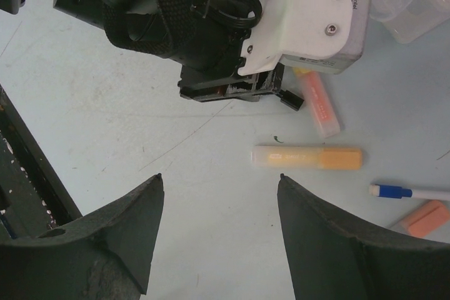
Which side should I shove the yellow highlighter at (x=328, y=159) from, left or right, so it slides out of the frame across the more distant side edge?
=> right
A vertical line starts at the photo's centre and slides sideways. To reach a side edge without ever crossing the orange highlighter at (x=313, y=90), which way should it slide, left or right?
=> left
In OpenGL-style texture coordinates with v = 0 at the bottom of the image, which has the smaller v, the orange highlighter at (x=313, y=90) or the yellow highlighter at (x=328, y=159)?
=> the yellow highlighter
In a per-half count of items, which half's total, right or left, does the orange highlighter at (x=313, y=90) not add to?
=> left
If a marble started at the yellow highlighter at (x=328, y=159) and rolled straight toward the right edge of the photo, would it cross the photo's centre line?
=> no
